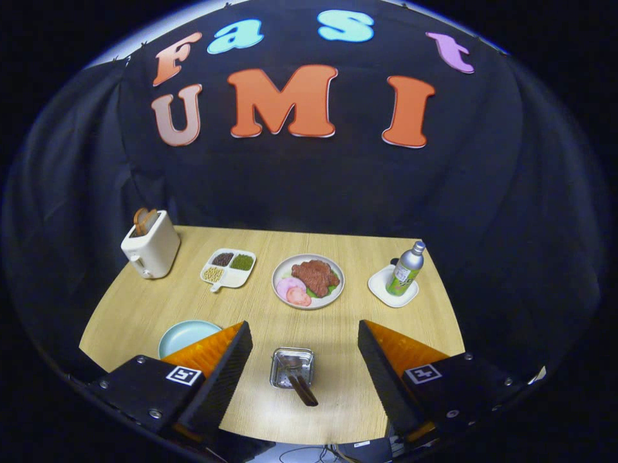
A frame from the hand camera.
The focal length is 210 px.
**Question:** Does the point at x=233, y=275 sit beyond the 31 centimetres mark from the camera? Write 1 for yes and 0 for no.
**Answer:** 1

**Question:** Please tell me the depth of the point at x=296, y=110 as seen from the camera.
**Answer:** 54.9 centimetres

**Question:** Farther one, the point at x=334, y=234 or the point at x=137, y=284?
**Answer:** the point at x=334, y=234

**Question:** between the point at x=387, y=127 and the point at x=346, y=202 which is further from camera
**Answer:** the point at x=346, y=202

